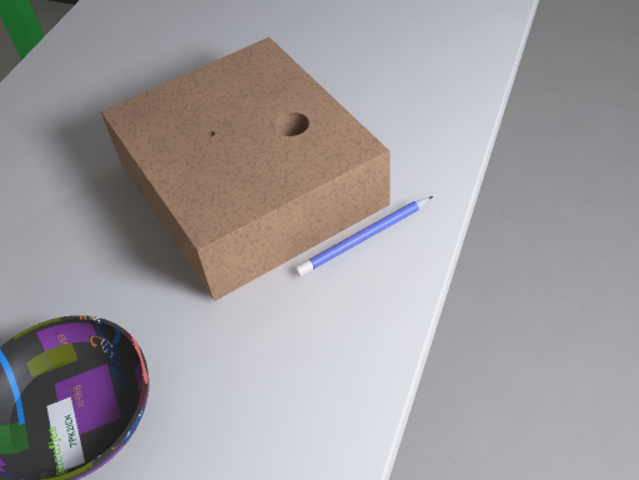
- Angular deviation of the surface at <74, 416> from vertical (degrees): 90
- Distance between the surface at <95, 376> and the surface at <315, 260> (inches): 8
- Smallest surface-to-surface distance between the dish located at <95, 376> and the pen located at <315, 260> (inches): 5
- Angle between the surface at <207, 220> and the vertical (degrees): 90
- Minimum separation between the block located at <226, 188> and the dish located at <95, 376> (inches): 3
